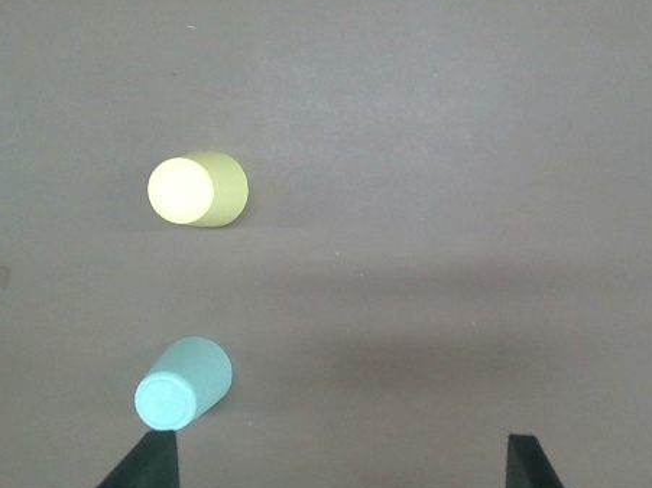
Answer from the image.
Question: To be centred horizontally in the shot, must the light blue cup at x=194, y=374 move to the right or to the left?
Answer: right

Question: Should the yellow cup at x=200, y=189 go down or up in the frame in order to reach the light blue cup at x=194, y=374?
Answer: down

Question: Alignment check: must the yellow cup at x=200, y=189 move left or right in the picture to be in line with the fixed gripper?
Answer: right

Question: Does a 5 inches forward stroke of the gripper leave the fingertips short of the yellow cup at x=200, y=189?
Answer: Yes.

